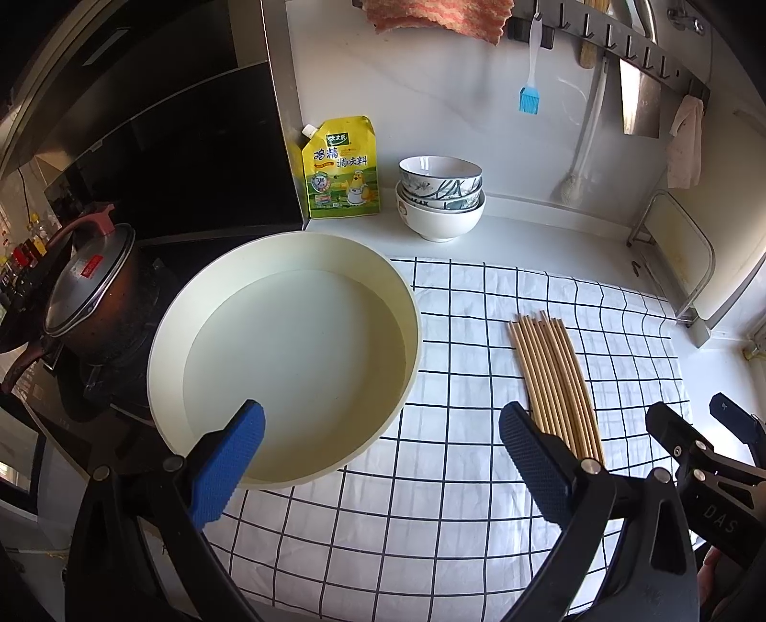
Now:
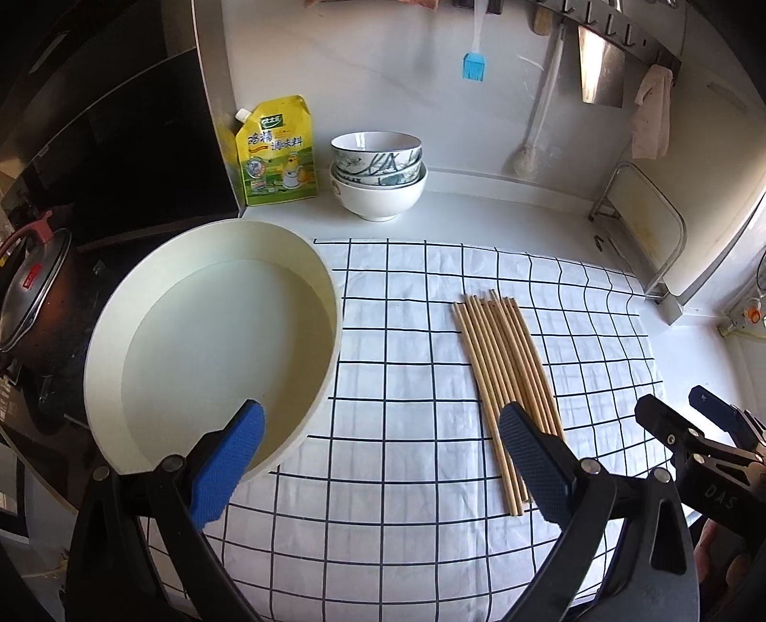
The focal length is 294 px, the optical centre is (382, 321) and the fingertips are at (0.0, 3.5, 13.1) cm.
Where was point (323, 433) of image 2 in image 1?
[391, 434]
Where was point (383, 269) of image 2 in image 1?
[446, 287]
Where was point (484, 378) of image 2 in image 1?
[535, 390]
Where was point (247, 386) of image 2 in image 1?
[318, 389]
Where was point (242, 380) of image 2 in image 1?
[312, 384]
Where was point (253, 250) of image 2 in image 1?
[326, 262]
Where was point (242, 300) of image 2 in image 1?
[315, 308]
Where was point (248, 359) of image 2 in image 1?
[321, 364]
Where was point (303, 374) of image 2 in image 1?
[376, 381]
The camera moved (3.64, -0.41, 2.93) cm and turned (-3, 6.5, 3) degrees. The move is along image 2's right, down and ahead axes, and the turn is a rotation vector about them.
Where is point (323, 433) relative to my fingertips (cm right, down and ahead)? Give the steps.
Same point in image 1: (391, 434)
Lens distortion: too large to triangulate
Estimated depth ≈ 25.2 cm
Right of the camera ≈ -5.4 cm
Down from the camera ≈ 10.3 cm
Offset = (right, down, depth) − fingertips = (-5.4, 10.3, 25.2) − (0.0, 3.5, 13.1) = (-5.4, 6.8, 12.1) cm
Between the fingers? no
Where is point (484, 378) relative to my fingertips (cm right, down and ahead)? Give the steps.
Same point in image 1: (535, 390)
Lens distortion: too large to triangulate
Estimated depth ≈ 28.3 cm
Right of the camera ≈ 10.4 cm
Down from the camera ≈ 5.8 cm
Offset = (right, down, depth) − fingertips = (10.4, 5.8, 28.3) − (0.0, 3.5, 13.1) = (10.4, 2.3, 15.2) cm
Between the fingers? no
